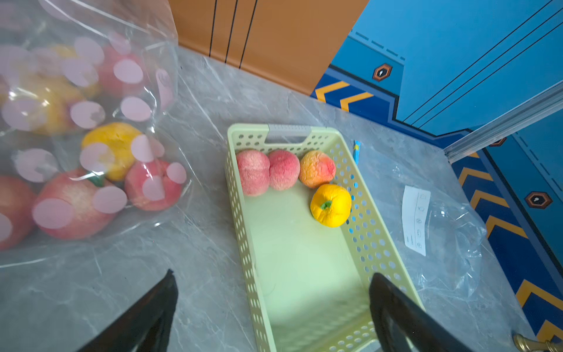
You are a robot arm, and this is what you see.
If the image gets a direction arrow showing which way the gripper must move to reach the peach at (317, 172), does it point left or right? right
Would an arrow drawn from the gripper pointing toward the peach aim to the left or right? right
